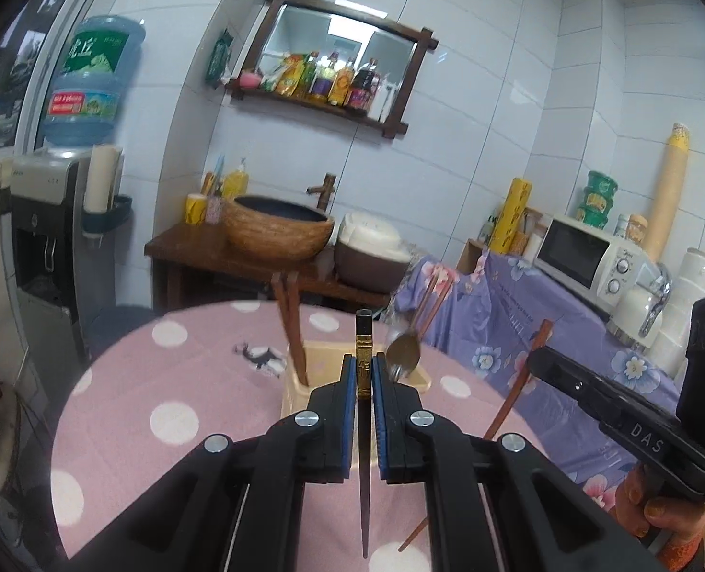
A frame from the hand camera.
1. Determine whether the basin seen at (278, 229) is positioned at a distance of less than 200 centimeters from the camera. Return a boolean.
True
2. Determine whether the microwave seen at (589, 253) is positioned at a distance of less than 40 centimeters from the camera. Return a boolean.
False
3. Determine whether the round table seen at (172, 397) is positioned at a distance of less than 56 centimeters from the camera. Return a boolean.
True
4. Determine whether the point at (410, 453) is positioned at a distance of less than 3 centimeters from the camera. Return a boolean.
False
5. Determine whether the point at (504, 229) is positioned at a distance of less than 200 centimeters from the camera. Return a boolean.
True
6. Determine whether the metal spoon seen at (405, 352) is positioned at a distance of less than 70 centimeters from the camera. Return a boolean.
True
